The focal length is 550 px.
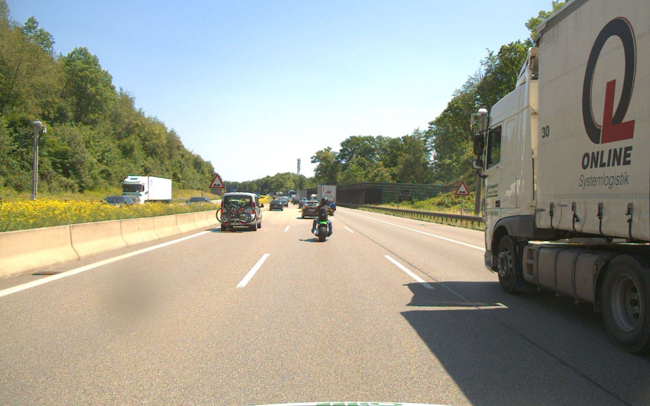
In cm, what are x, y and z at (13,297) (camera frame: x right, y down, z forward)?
(-498, 147, 857)

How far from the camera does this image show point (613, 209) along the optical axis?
239 inches

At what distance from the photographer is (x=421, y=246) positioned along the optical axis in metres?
19.2

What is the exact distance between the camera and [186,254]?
50.5ft

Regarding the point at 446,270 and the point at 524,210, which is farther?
the point at 446,270

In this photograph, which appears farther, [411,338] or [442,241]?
[442,241]

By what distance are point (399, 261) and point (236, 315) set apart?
24.6ft

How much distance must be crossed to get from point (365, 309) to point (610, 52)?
4.42 meters

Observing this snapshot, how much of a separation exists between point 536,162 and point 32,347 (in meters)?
7.06

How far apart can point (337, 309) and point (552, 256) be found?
10.7ft

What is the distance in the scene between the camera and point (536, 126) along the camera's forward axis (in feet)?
27.5

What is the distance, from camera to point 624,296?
5973mm

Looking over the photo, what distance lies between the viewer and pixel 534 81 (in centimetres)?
861

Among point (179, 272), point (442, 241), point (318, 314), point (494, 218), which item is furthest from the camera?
point (442, 241)

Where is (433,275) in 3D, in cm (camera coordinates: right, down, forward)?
(218, 154, 1161)

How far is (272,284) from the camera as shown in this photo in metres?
10.1

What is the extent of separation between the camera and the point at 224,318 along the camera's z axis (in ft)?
23.6

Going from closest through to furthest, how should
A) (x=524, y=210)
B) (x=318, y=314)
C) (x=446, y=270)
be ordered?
(x=318, y=314) → (x=524, y=210) → (x=446, y=270)

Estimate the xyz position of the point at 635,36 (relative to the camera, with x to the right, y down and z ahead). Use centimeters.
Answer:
(318, -162, 568)

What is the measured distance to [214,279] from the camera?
34.8ft

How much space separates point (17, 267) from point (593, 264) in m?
10.1

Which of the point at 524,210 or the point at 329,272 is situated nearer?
the point at 524,210

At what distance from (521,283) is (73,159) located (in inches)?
3109
